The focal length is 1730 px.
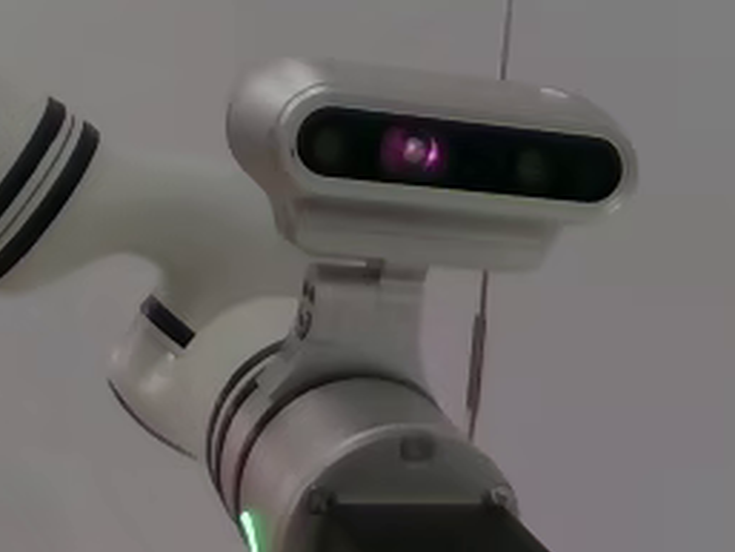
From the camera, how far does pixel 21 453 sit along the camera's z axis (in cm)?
73.7

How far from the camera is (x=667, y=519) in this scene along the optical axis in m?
0.745

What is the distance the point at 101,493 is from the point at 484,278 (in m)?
0.182

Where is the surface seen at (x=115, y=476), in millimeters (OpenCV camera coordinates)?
(-104, 83, 740)

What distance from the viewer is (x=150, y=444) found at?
0.740m

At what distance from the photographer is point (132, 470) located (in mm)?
740

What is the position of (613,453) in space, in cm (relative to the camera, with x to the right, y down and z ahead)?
(10.6, 7.7, 74.2)

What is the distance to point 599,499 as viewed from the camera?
743mm

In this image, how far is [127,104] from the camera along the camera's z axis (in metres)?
0.718

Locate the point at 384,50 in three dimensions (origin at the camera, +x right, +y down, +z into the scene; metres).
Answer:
(0.007, -0.094, 0.720)

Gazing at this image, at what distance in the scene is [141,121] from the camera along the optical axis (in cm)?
71.8

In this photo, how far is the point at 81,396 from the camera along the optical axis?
73.6 centimetres

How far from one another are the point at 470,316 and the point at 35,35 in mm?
210

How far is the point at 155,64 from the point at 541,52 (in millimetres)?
158

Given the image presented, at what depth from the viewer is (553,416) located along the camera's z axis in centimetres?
73.9
